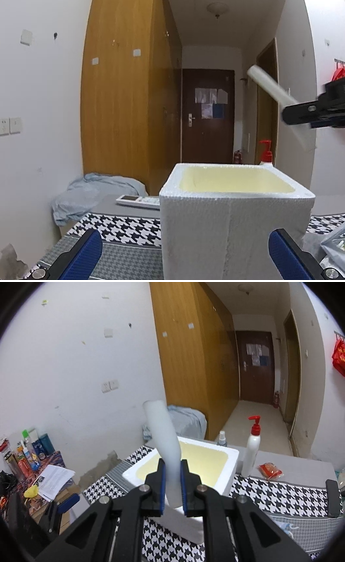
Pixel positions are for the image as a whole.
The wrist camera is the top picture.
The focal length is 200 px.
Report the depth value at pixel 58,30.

About 1.130 meters from the camera.

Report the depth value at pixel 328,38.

About 1.121 meters from the camera.

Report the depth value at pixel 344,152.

About 1.177 meters from the camera.

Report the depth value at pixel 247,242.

About 0.188 meters from the camera.

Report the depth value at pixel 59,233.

About 1.161 meters from the camera.

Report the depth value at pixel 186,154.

About 4.023 meters from the camera.

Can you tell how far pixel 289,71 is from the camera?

Approximately 1.649 meters.

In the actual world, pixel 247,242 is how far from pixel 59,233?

~1.427 meters

